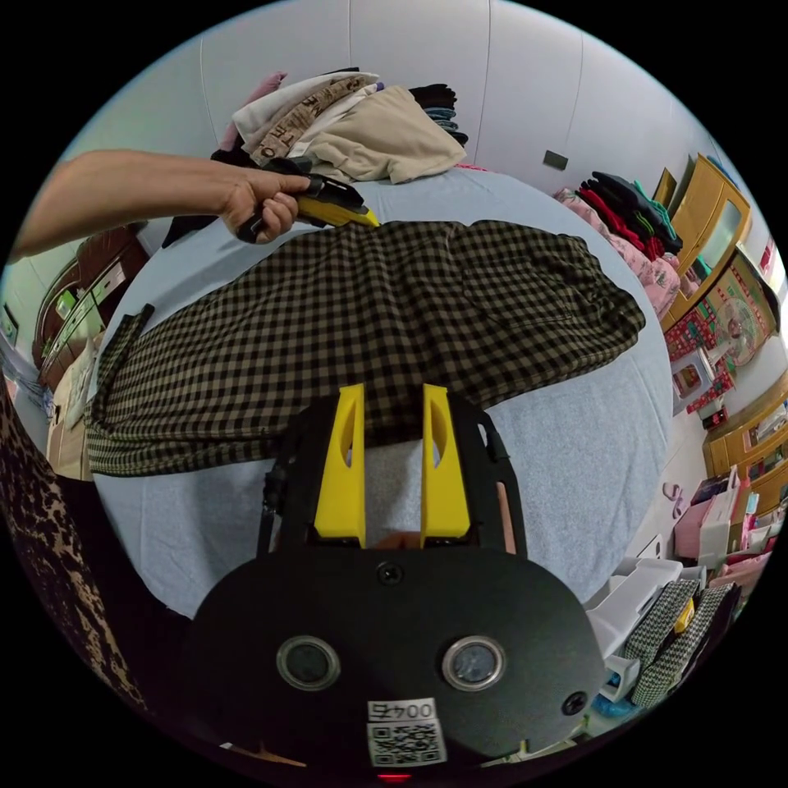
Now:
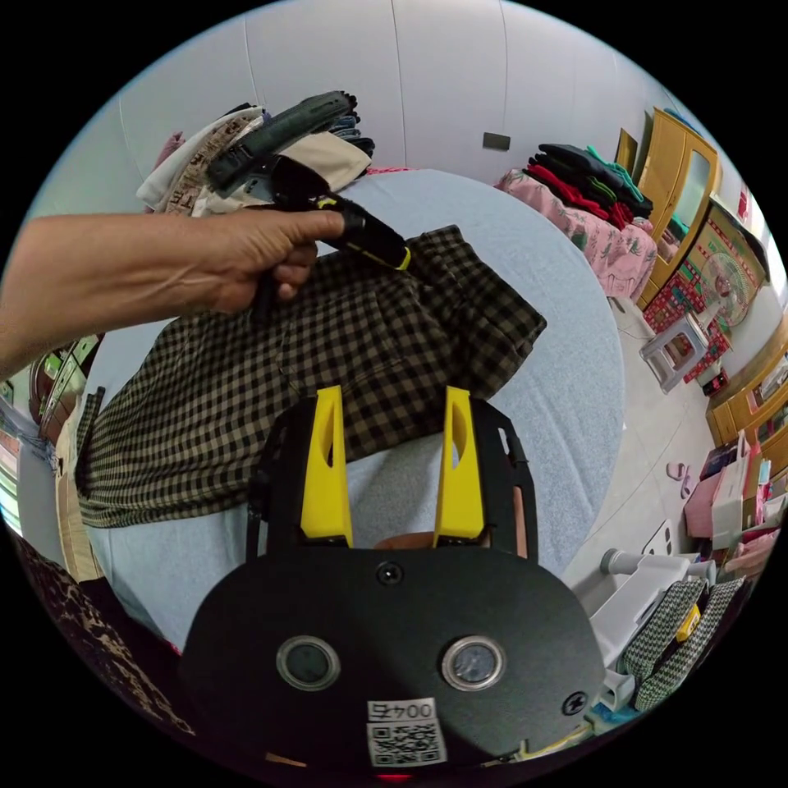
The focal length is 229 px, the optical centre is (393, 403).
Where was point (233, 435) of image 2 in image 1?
[446, 329]
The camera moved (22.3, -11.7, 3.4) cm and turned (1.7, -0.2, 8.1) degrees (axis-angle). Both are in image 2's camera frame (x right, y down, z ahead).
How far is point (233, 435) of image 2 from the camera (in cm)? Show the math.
In image 1: (446, 329)
Lens distortion: too large to triangulate
Depth by eye ≈ 21.3 cm
